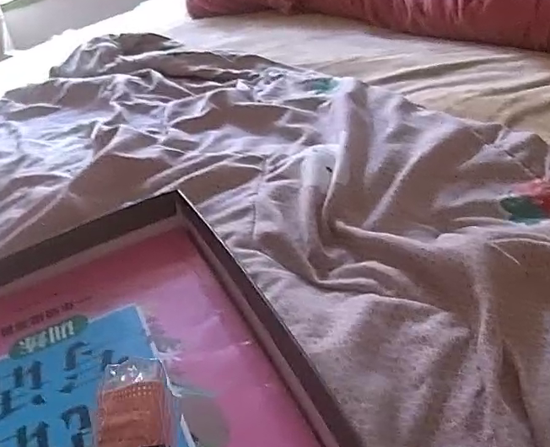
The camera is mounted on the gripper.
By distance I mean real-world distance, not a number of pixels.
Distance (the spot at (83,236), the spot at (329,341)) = 186 millimetres
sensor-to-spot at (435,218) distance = 321 millimetres
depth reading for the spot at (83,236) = 328 millimetres
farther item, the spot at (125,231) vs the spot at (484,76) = the spot at (484,76)
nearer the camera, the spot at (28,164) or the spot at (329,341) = the spot at (329,341)
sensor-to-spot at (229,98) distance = 542 millimetres
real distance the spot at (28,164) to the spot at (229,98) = 241 millimetres
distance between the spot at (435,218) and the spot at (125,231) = 202 millimetres
